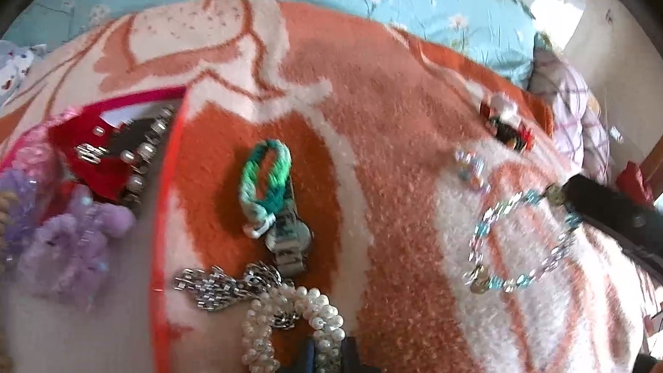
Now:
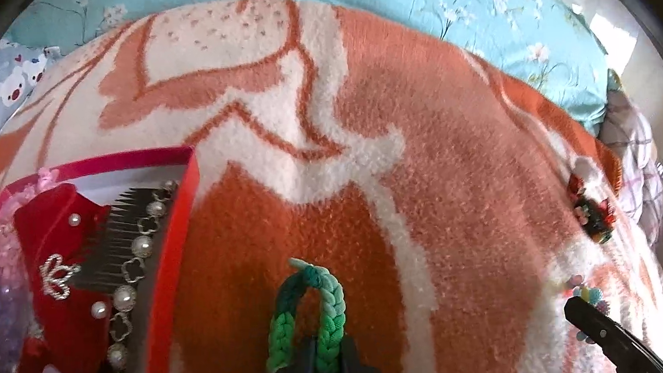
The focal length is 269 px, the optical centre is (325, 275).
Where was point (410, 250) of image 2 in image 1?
[335, 137]
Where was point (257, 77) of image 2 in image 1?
[222, 54]
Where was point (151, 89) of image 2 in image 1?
[140, 66]
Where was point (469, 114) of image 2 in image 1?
[386, 66]
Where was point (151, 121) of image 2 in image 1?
[145, 84]
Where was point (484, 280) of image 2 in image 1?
[394, 150]
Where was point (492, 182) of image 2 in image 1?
[402, 103]
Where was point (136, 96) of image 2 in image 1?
[128, 71]
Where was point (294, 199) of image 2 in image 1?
[253, 119]
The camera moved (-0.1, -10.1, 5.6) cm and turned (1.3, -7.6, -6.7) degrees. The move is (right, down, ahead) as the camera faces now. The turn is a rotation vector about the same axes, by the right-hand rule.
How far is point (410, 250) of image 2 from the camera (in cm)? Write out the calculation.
Match in image 1: (335, 137)
Lens distortion: too large to triangulate
Estimated depth: about 16.5 cm
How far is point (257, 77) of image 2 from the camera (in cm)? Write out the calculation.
Match in image 1: (222, 54)
Lens distortion: too large to triangulate
Estimated depth: about 20.8 cm
